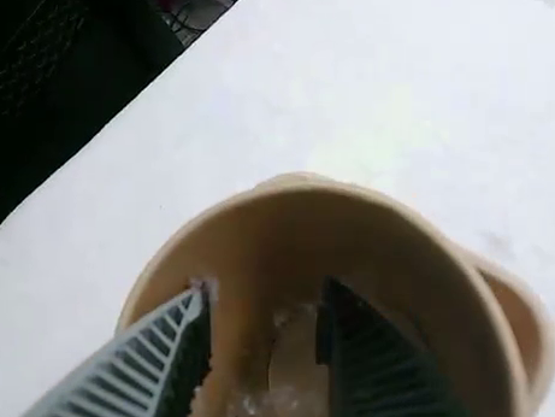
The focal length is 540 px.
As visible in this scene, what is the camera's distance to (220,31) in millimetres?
375

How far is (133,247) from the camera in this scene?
12.97 inches

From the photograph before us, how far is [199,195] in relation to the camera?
0.33 metres

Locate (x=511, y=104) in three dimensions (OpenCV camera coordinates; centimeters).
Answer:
(12.3, -5.5, 29.8)

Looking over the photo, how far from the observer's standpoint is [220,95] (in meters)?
0.35

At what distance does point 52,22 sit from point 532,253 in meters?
0.51

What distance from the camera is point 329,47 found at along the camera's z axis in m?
0.34

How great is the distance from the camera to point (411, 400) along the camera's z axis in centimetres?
9.5

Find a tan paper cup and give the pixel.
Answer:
[335,258]

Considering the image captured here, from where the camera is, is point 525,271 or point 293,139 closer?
point 525,271

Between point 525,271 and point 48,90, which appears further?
point 48,90

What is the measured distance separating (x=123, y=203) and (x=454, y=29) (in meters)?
0.23

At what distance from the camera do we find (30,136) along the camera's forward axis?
624 mm

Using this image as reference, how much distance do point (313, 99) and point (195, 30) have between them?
1.08 m

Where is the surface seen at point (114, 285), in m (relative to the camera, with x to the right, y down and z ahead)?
(-0.098, 0.046, 0.323)

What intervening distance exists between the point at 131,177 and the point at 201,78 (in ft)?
0.27

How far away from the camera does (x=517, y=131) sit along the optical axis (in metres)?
0.29

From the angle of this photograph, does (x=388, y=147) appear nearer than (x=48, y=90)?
Yes
